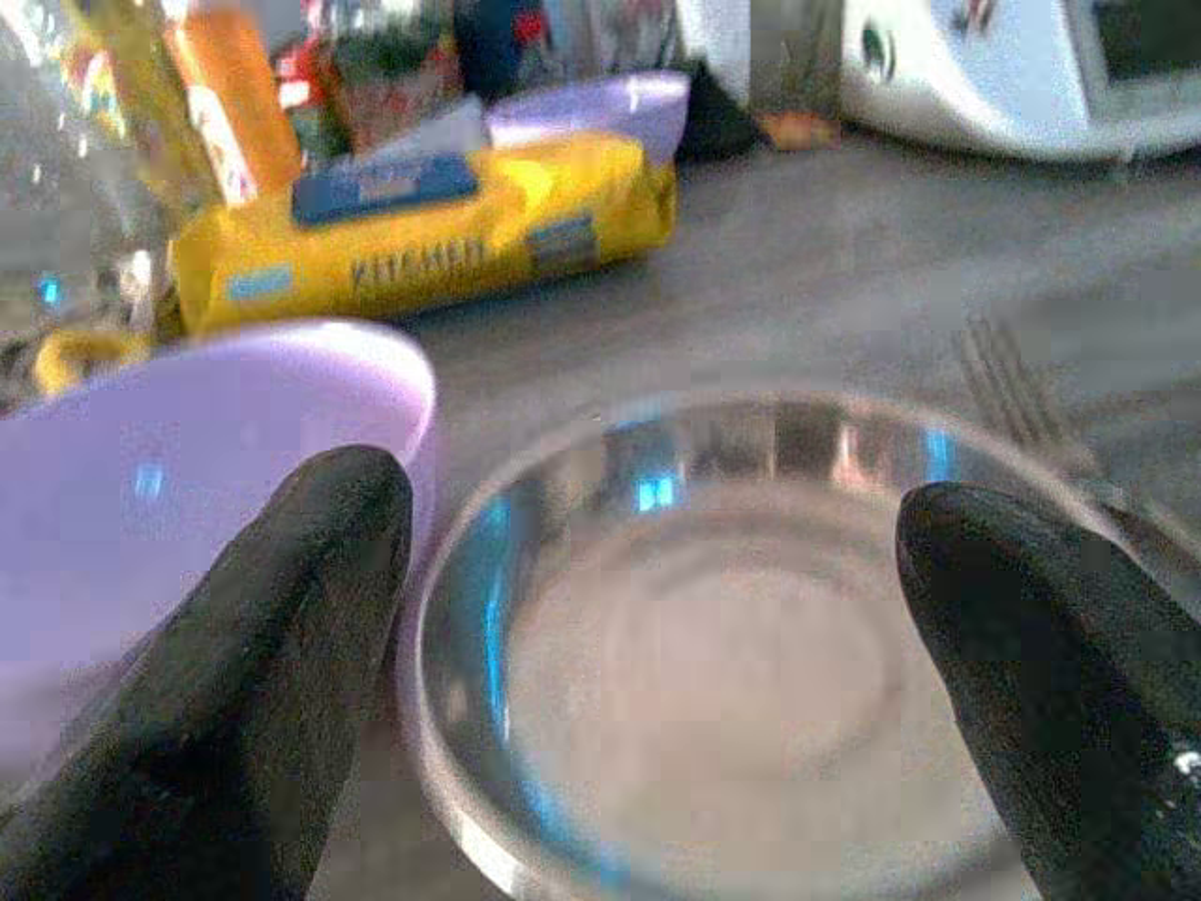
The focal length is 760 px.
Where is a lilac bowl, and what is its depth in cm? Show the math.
Location: (644, 104)
Edge pixels: (488, 117), (685, 117)
Size in the image = 685 - 488 = 197 px
True size ≈ 12.8 cm
Depth = focal length * true size / size in the image = 760 * 12.8 / 197 = 49.4 cm
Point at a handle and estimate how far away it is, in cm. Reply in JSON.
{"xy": [222, 689], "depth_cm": 5.8}
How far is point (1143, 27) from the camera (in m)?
0.381
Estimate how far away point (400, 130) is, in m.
0.496
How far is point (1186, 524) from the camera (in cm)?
18.9
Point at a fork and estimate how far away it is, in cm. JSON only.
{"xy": [1016, 404], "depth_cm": 24.1}
